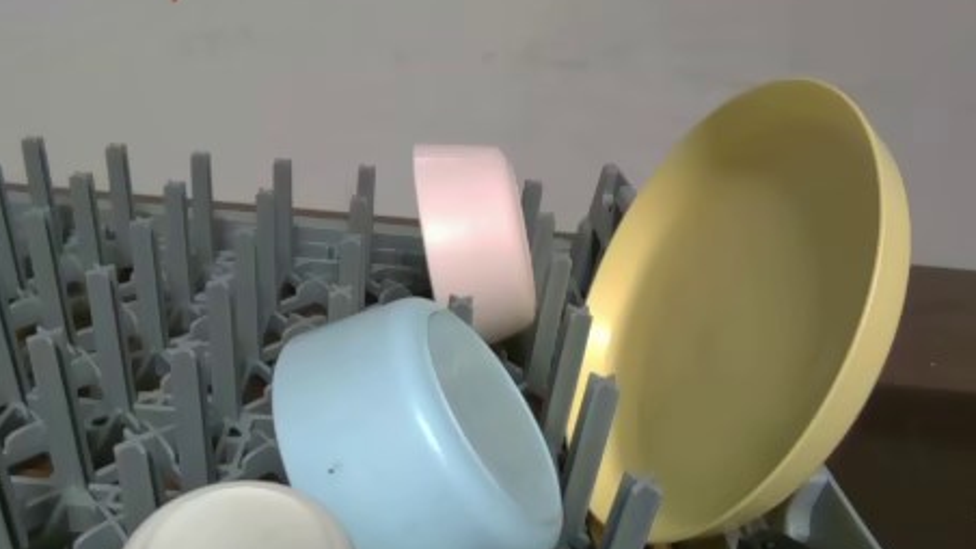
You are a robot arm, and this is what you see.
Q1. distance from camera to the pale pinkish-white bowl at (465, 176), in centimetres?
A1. 34.8 centimetres

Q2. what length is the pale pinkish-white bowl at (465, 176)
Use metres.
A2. 0.102 metres

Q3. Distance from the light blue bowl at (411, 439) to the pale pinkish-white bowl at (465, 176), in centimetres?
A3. 18.6 centimetres

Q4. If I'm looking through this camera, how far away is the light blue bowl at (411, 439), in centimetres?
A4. 19.9 centimetres

